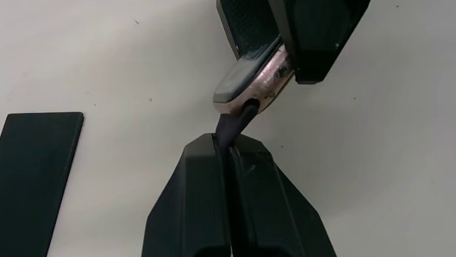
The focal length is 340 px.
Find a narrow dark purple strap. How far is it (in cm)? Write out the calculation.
Position in the image: (229, 125)
Endpoints: (216, 141), (251, 100)
Apparent size = sqrt((251 - 216)**2 + (141 - 100)**2) = 54 px
Real size ~ 1.4 cm
Depth = focal length * real size / apparent size = 340 * 1.4 / 54 = 8.8 cm
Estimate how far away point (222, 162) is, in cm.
7.6
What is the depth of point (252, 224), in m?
0.061
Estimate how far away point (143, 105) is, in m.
0.188
